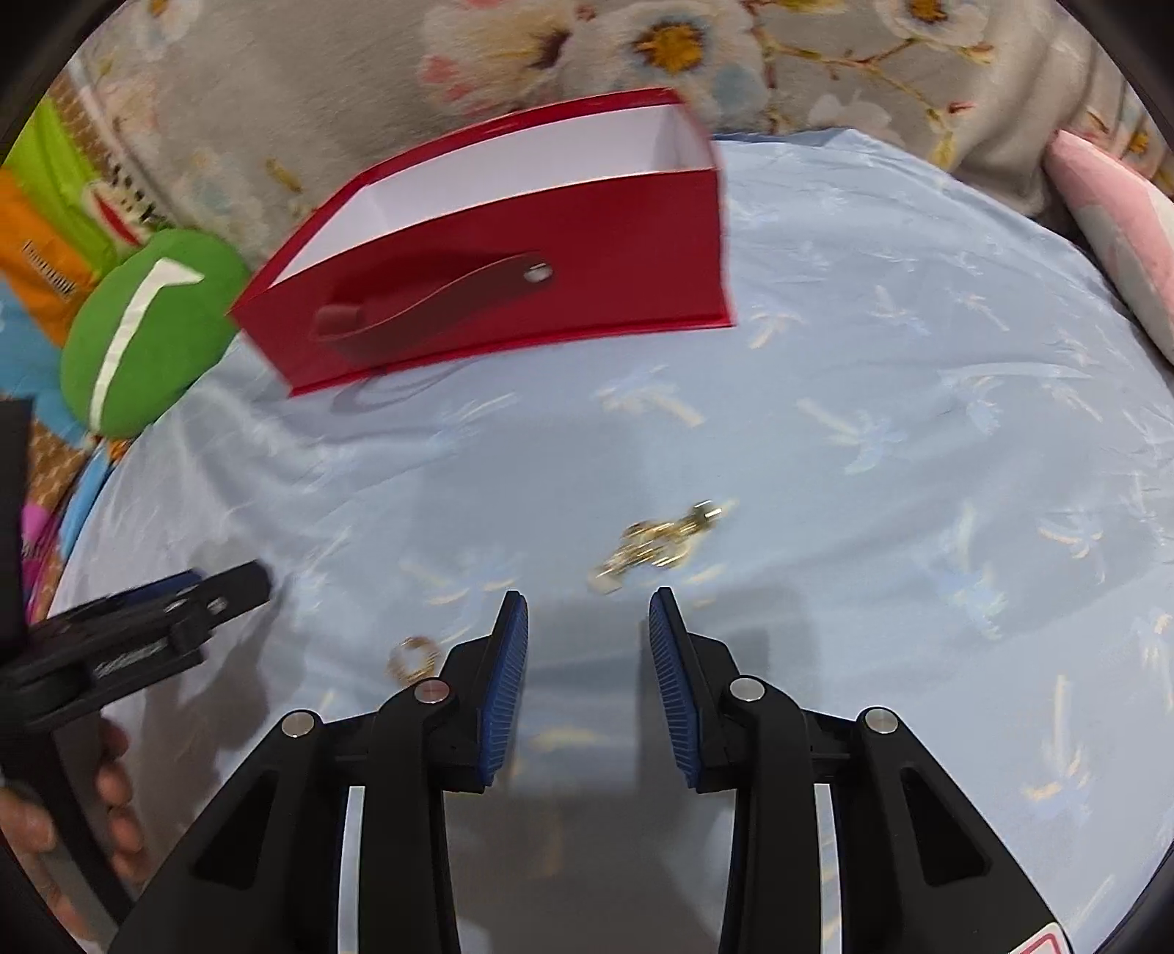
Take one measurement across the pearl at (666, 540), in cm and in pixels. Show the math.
Actual size ≈ 4.3 cm
Edges: (600, 566), (716, 522)
Size in pixels = √((716 − 600)² + (566 − 522)²) = 124 px
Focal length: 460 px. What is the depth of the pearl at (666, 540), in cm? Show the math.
Depth = focal length × actual size ÷ size in pixels = 460 × 4.3 ÷ 124 = 16.0 cm
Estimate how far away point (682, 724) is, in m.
0.08
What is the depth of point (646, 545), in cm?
15.5
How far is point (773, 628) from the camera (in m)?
0.13
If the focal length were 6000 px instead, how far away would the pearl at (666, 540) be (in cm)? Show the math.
Depth = focal length × actual size ÷ size in pixels = 6000 × 4.3 ÷ 124 = 208.1 cm
